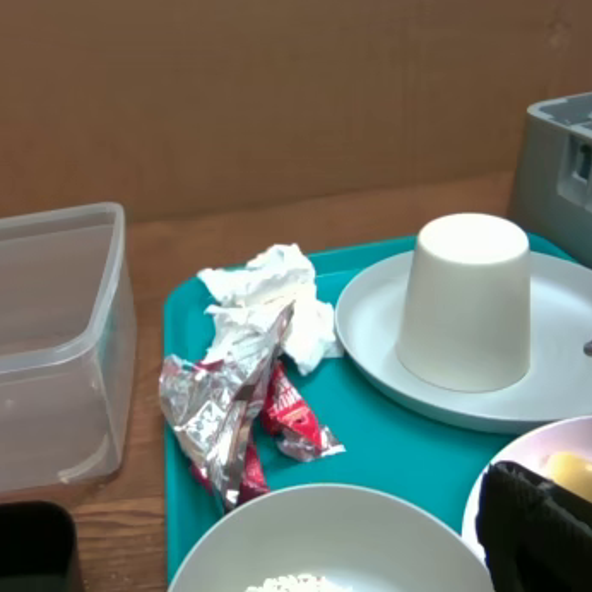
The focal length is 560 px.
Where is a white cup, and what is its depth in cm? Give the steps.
Location: (464, 336)
Edge pixels: (463, 214), (463, 390)
Apparent span = 390 - 214 = 176 px
Real span ≈ 10.2 cm
Depth = focal length * real span / apparent span = 560 * 10.2 / 176 = 32.5 cm
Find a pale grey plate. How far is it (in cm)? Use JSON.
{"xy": [570, 387], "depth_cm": 31.4}
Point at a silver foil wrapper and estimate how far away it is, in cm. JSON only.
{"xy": [213, 394], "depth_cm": 29.1}
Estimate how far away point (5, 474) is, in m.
0.305
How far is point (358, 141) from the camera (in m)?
0.586
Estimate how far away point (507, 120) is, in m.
0.577
